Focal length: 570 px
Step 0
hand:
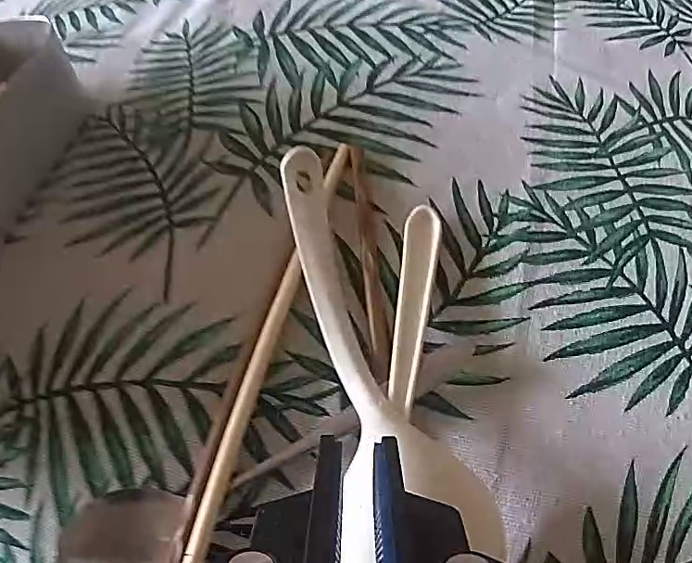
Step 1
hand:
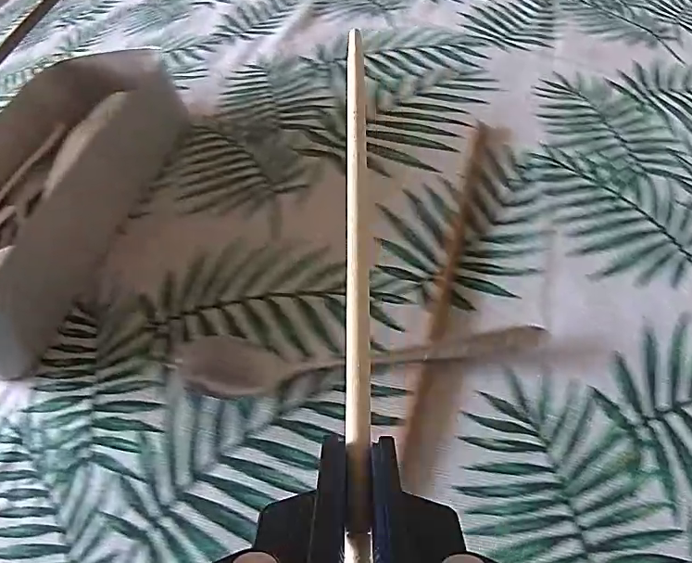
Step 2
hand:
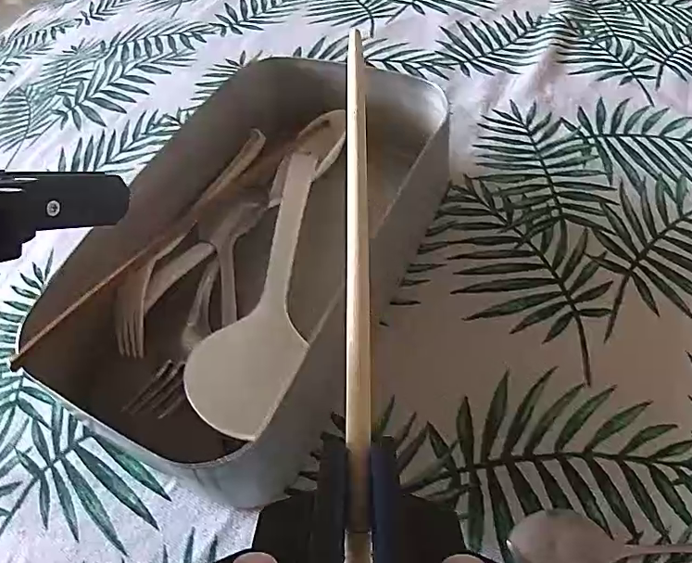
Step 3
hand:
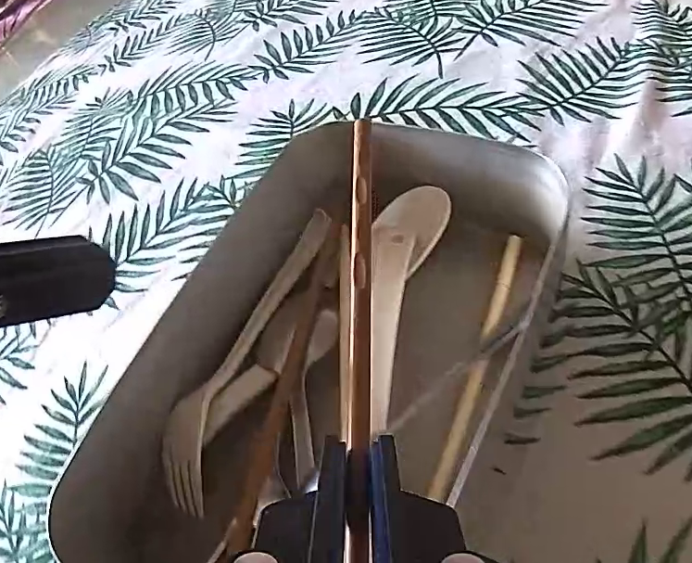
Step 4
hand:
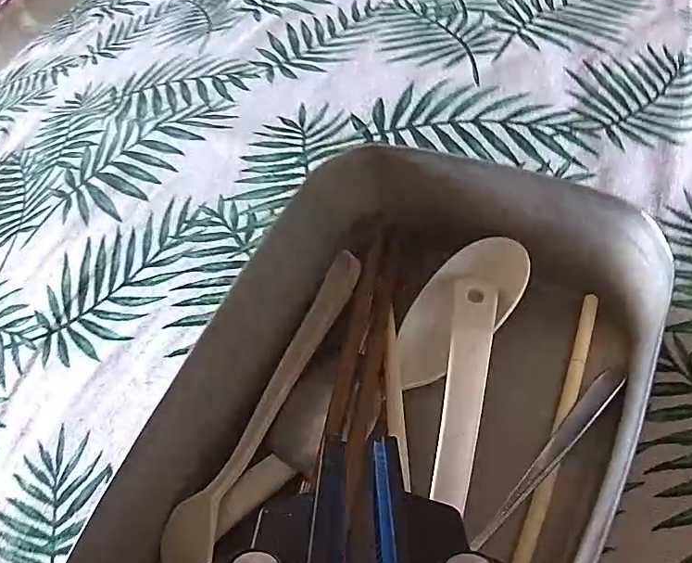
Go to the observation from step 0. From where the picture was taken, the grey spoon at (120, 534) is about 158 mm away.
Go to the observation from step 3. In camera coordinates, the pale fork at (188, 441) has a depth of 204 mm.
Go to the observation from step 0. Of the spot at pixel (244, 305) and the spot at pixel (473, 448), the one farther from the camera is the spot at pixel (244, 305).
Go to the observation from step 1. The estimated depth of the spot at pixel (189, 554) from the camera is 184 mm.
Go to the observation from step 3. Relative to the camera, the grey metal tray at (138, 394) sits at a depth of 194 mm.
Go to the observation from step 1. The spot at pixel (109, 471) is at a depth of 209 mm.
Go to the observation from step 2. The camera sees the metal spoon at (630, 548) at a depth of 177 mm.
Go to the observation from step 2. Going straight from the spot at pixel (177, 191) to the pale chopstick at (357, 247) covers 159 mm.
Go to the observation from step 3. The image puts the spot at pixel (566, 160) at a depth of 274 mm.
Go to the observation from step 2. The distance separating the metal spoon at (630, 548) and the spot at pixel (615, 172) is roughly 199 mm.
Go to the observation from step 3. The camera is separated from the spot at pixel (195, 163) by 345 mm.
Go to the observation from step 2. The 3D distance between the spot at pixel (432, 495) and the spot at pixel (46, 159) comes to 346 mm.
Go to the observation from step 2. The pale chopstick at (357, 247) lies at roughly 150 mm from the camera.
